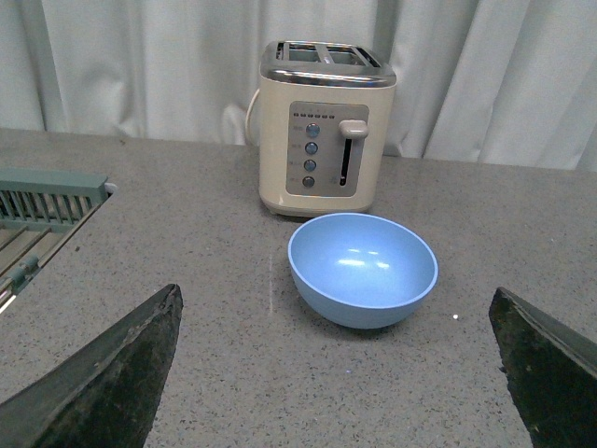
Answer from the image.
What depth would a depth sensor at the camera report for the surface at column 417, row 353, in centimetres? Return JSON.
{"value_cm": 32.3}
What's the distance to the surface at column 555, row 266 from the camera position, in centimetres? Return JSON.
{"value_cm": 44.5}
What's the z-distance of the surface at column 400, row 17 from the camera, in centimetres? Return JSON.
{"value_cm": 55.9}
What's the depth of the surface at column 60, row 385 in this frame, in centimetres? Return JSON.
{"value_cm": 6.4}
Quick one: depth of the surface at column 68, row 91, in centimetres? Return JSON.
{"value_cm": 65.3}
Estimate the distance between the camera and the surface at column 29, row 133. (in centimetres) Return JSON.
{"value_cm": 70.7}
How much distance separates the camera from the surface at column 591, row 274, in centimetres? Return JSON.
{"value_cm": 43.5}
